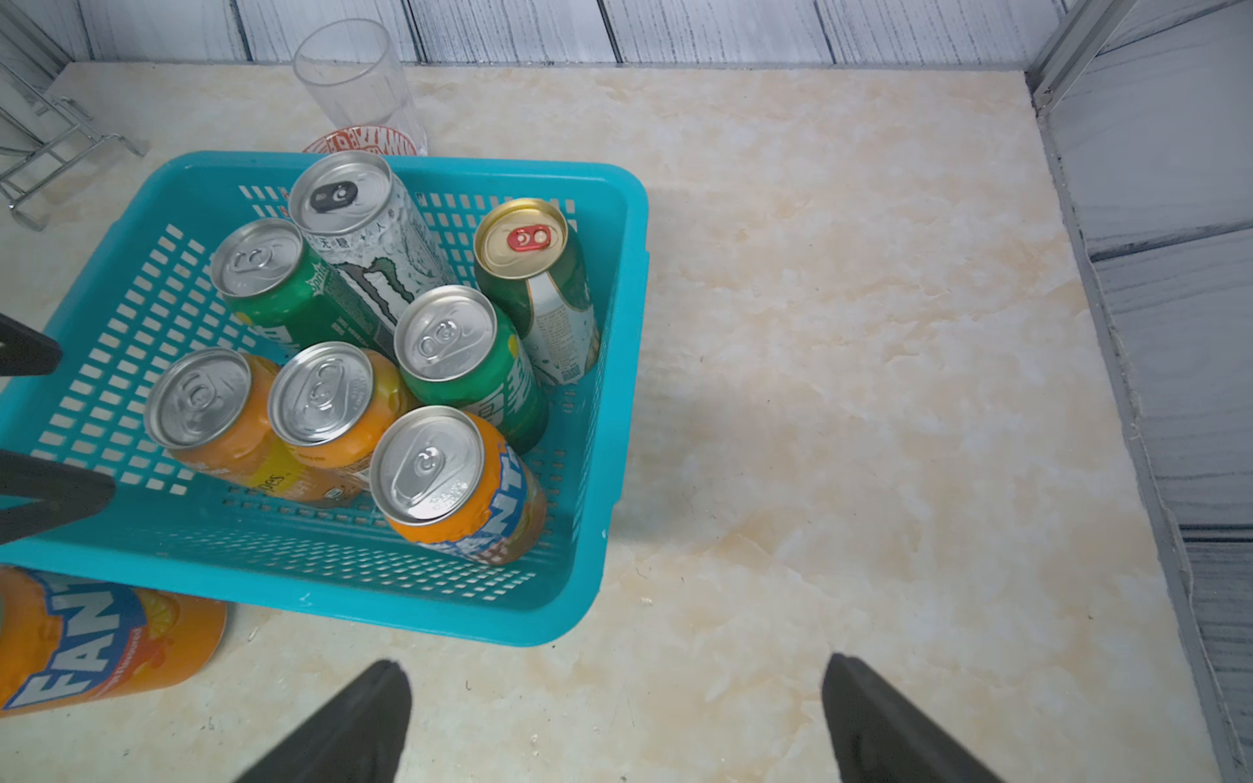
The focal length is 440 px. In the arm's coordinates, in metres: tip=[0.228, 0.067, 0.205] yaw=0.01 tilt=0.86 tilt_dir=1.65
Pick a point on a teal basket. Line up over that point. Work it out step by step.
Teal basket: pixel (250, 566)
Where the gripper would land: (646, 629)
Offset right in the image ≈ -0.191 m
Offset up in the image ≈ 0.027 m
Image right, in the arm's axes = (cos(yaw), sin(yaw)) = (cos(0.01), sin(0.01)) = (1.000, 0.010)
Image up, in the arm's axes = (-sin(yaw), cos(yaw)) = (-0.010, 1.000)
Move = offset right · image right + offset up · image up = -0.191 · (1.000, 0.010) + 0.027 · (-0.010, 1.000) = (-0.191, 0.025) m
Target = tip + move = (0.228, 0.067) + (-0.191, 0.025) = (0.037, 0.092) m
Length of the move = √((-0.191)² + 0.025²) = 0.193 m
Lined up to begin with (within 0.02 m)? 0.193 ≥ 0.02, so no
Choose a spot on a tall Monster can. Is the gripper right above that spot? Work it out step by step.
Tall Monster can: pixel (354, 210)
Where the gripper would land: (646, 629)
Offset right in the image ≈ -0.137 m
Offset up in the image ≈ 0.179 m
Image right, in the arm's axes = (cos(yaw), sin(yaw)) = (cos(0.01), sin(0.01)) = (1.000, 0.010)
Image up, in the arm's axes = (-sin(yaw), cos(yaw)) = (-0.010, 1.000)
Move = offset right · image right + offset up · image up = -0.137 · (1.000, 0.010) + 0.179 · (-0.010, 1.000) = (-0.139, 0.178) m
Target = tip + move = (0.228, 0.067) + (-0.139, 0.178) = (0.089, 0.245) m
Length of the move = √((-0.139)² + 0.178²) = 0.226 m
Lined up (within 0.02 m)? 0.226 ≥ 0.02, so no
